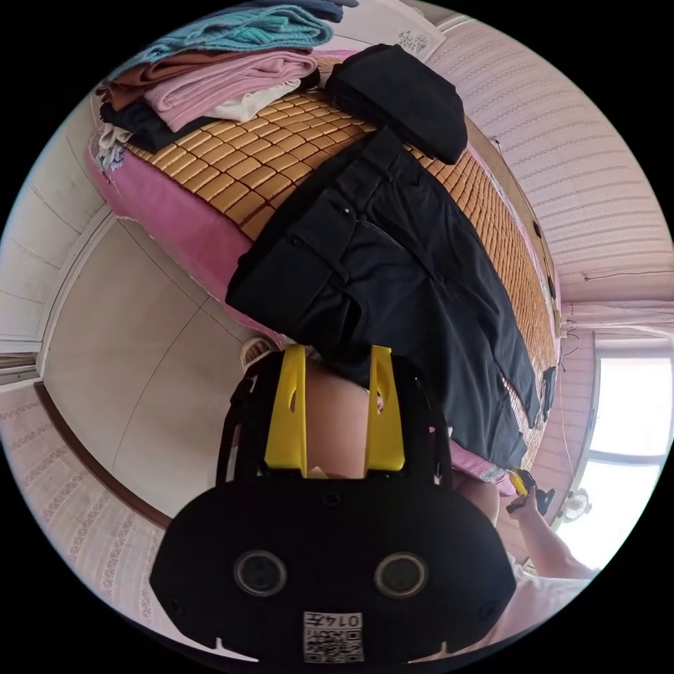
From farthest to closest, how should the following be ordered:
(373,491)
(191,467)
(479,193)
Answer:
(191,467) > (479,193) > (373,491)

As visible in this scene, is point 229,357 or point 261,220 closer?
point 261,220

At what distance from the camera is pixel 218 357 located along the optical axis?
1.882 feet

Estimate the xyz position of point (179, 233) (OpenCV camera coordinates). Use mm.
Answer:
(-171, -118, 150)

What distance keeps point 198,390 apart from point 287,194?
0.635 m

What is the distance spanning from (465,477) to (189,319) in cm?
106.0

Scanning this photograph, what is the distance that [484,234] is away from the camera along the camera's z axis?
1.143 feet

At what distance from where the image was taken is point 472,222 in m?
0.325

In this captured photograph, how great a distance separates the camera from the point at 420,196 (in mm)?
227

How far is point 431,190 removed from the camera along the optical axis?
0.240 m

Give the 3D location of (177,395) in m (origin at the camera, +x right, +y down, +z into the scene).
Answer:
(-0.536, 0.171, 0.514)

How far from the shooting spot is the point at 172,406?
1.653ft

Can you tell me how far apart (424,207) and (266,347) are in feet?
1.715

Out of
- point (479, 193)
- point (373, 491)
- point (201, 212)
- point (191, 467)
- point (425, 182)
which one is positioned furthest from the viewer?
point (191, 467)

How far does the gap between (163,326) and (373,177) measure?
0.704 metres

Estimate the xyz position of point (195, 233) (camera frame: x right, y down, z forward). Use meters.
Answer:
(-0.146, -0.113, 0.151)

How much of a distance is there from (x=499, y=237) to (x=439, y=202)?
1.136 feet

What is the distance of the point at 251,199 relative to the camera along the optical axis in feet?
0.503

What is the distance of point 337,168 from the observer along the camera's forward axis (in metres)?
0.180

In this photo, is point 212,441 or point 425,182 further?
point 212,441

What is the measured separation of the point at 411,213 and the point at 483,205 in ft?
1.278

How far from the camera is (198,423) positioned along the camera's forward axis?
1.764 feet
